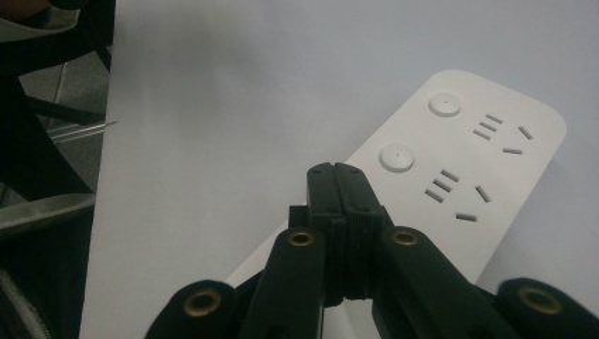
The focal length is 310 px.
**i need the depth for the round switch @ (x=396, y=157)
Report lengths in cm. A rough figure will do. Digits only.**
14

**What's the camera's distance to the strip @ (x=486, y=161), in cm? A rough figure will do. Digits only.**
13

